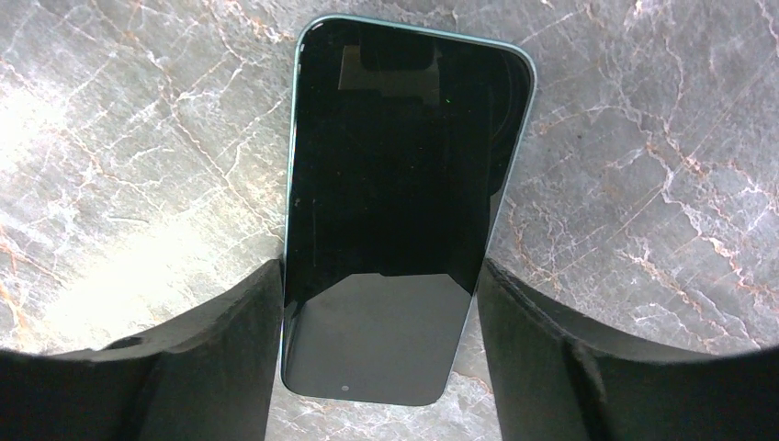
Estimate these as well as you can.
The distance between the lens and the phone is one hundred thirty-two millimetres.
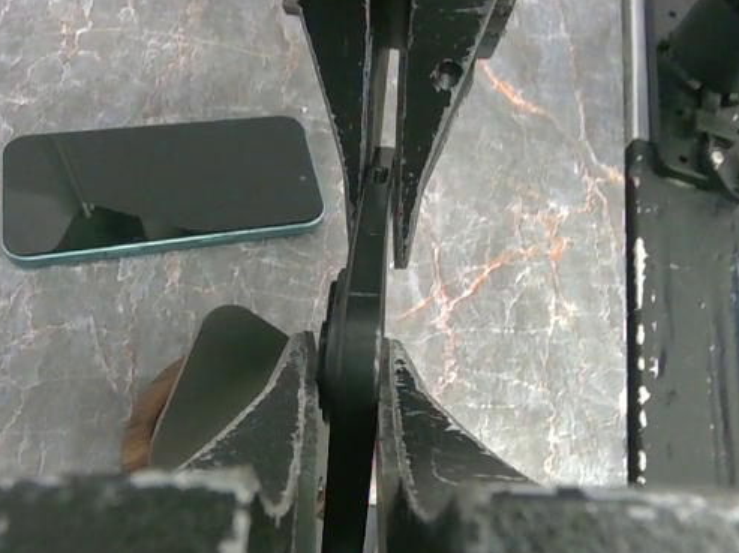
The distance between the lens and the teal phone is three hundred eleven millimetres.
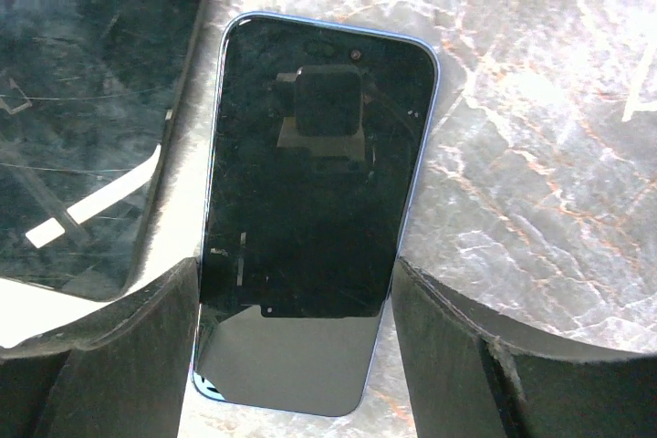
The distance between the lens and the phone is one hundred thirty-nine millimetres.
